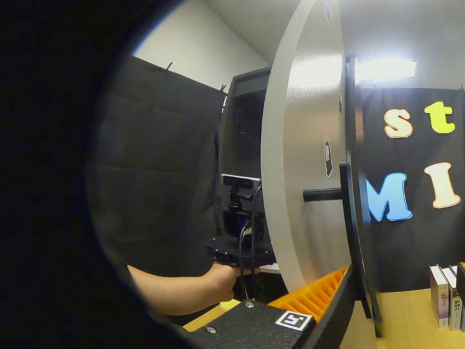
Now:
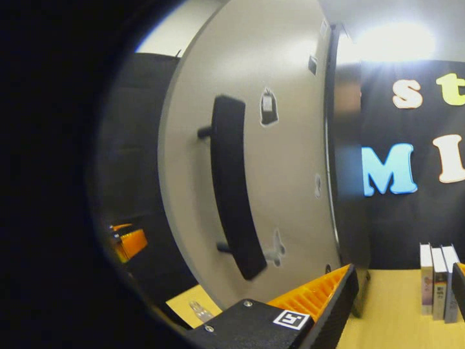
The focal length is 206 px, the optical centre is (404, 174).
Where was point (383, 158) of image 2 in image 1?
[378, 187]
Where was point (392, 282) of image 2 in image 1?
[402, 302]
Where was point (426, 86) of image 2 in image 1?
[415, 115]
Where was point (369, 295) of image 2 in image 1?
[383, 315]
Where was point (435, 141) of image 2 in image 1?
[427, 169]
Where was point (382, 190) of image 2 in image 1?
[379, 219]
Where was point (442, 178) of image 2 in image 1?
[435, 204]
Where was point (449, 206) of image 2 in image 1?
[444, 230]
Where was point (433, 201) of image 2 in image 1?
[429, 226]
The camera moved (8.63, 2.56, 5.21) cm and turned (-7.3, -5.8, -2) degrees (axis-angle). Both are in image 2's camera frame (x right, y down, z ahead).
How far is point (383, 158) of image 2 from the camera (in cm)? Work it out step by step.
Same point in image 1: (378, 187)
Lens distortion: small
With the camera's turn undone = (378, 187) rotated by (7.3, 5.8, 2) degrees = (399, 160)
Parallax in x = 399 - 383 = 16 px
Pixels from centre = 399 - 404 = -5 px
Depth = (focal length * move right - pixels from centre * move ahead) / parallax = (206 * 8.63 - (-5) * 5.21) / 16 = (1777.78 - (-26.05)) / 16 = 1803.83 / 16 = 112.7 cm
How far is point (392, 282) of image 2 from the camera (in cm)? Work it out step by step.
Same point in image 1: (402, 302)
Lens distortion: too large to triangulate
Depth: about 67.7 cm
